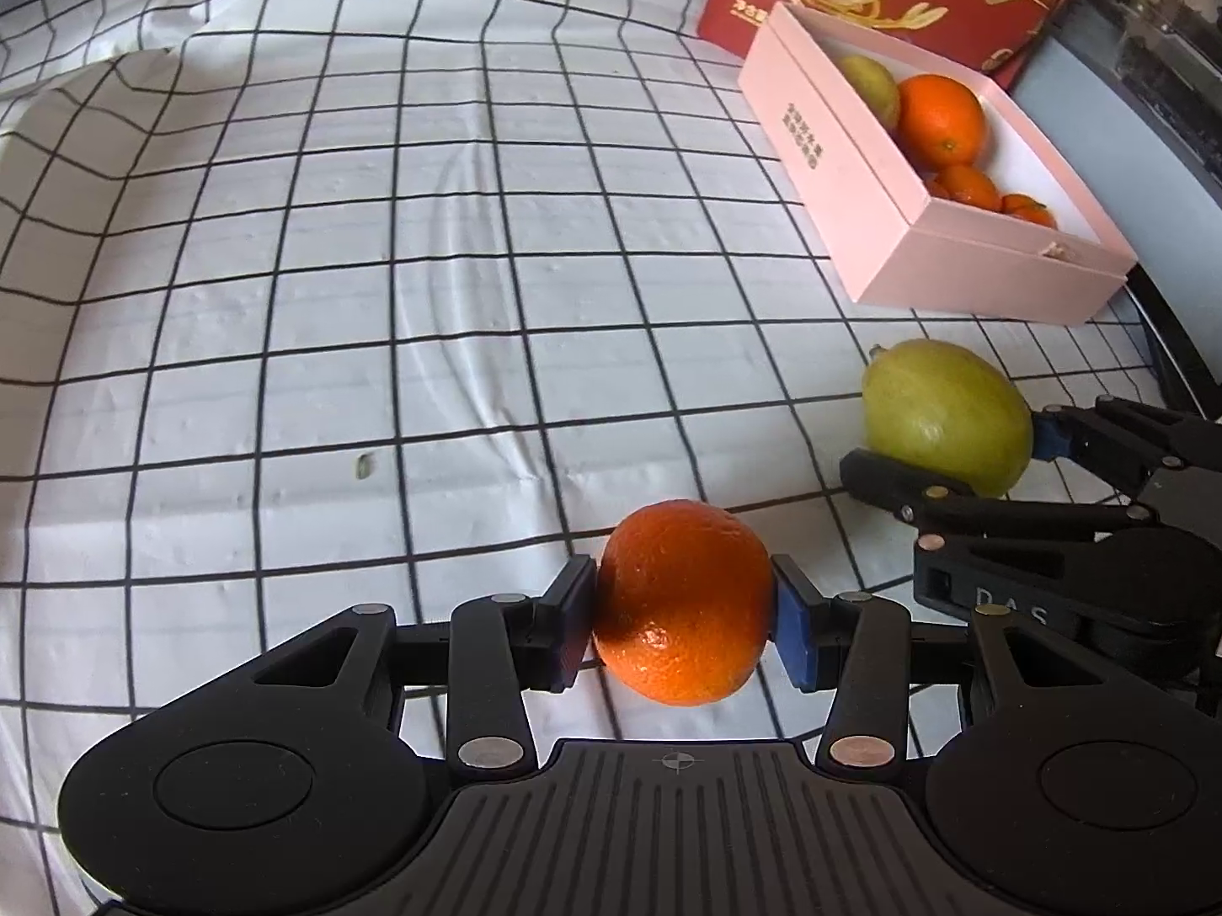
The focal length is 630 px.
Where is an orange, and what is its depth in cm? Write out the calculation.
Position in the image: (685, 577)
Endpoints: (597, 594), (771, 611)
Apparent span = sqrt((771 - 597)^2 + (611 - 594)^2) = 175 px
True span: about 3.7 cm
Depth = focal length * true span / apparent span = 630 * 3.7 / 175 = 13.3 cm
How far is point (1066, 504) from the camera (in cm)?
14.9
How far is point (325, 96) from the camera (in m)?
0.260
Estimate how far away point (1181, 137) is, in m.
0.387
